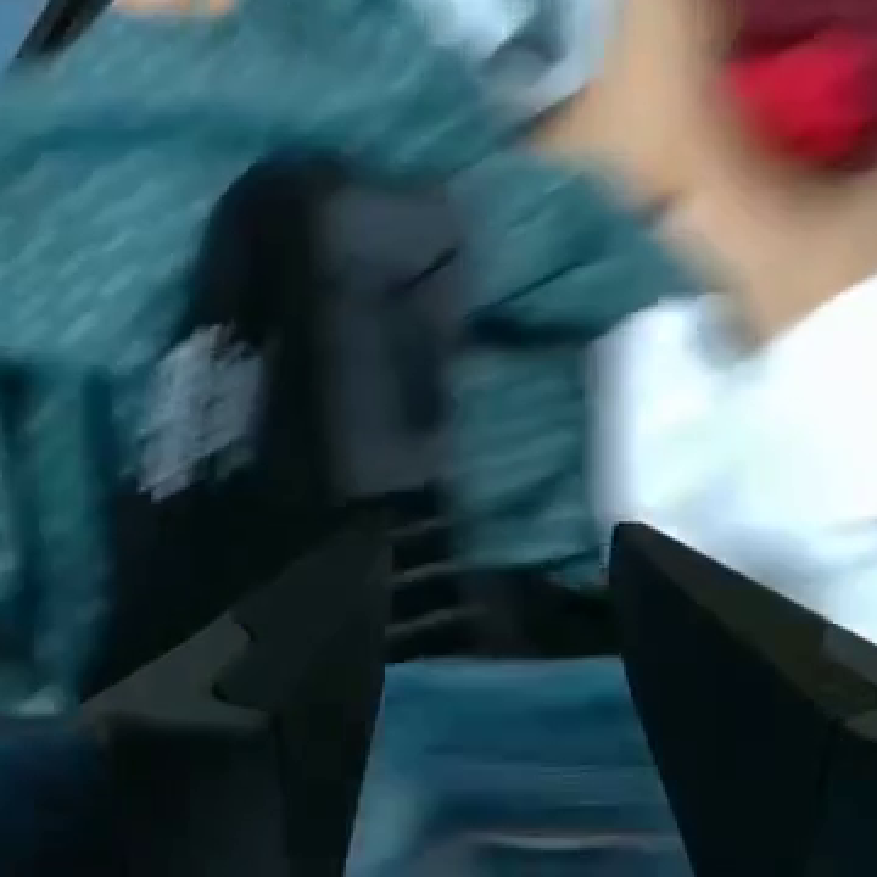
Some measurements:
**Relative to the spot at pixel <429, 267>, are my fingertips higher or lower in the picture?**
Lower.

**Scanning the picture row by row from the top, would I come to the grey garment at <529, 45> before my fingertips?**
Yes.

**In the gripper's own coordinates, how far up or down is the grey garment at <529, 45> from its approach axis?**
8 cm up.

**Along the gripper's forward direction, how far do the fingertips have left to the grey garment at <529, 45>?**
About 15 cm.

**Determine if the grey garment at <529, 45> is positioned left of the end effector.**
No.

